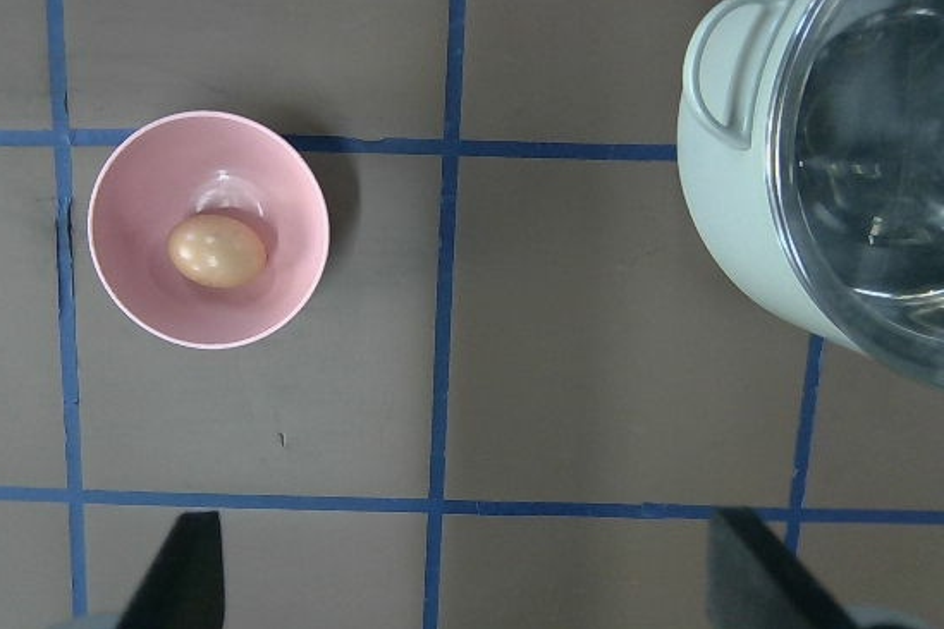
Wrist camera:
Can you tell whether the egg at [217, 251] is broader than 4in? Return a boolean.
False

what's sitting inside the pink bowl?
there's an egg in the pink bowl.

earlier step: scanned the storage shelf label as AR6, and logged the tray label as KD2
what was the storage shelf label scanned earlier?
the storage shelf label was AR6.

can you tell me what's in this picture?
it's a top-down view of a pink bowl with an egg in it and a pale pot with a see-through lid, on a grayish-brown surface marked with a grid of blue tape, with two dark gripper fingers at the bottom.

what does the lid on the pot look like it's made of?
it looks like clear glass with a shiny metal rim.

